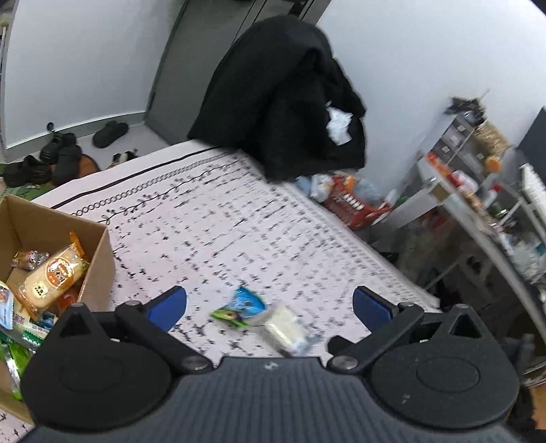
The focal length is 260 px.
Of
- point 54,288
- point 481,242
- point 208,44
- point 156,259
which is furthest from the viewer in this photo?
point 208,44

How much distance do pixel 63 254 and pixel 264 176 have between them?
42.2cm

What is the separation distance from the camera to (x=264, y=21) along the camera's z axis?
0.484 m

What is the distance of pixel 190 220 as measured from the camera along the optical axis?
0.372 metres

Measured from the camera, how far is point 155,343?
65mm

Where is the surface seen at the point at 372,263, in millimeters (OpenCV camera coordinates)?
(205, 87, 496)

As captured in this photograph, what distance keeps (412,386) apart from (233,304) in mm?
262

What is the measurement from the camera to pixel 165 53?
3.595ft

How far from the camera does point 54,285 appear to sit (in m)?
0.162

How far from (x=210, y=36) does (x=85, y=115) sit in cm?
73.2

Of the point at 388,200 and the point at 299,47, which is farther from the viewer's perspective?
the point at 388,200

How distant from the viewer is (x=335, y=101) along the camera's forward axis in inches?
24.08

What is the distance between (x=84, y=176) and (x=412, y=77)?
1.326m

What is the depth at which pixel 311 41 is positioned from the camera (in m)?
0.411

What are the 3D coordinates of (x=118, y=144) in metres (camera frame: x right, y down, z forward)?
(-0.796, -0.401, 1.099)

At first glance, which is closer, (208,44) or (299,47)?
(299,47)

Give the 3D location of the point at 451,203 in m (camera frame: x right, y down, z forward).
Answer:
(0.359, -0.039, 0.421)

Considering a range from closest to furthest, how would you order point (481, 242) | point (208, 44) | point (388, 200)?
point (481, 242)
point (388, 200)
point (208, 44)

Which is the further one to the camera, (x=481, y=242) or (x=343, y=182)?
(x=343, y=182)

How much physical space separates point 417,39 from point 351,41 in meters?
0.247

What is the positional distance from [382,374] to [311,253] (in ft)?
1.280

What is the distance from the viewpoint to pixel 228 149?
0.556 metres

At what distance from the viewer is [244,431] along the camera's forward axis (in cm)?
3.7
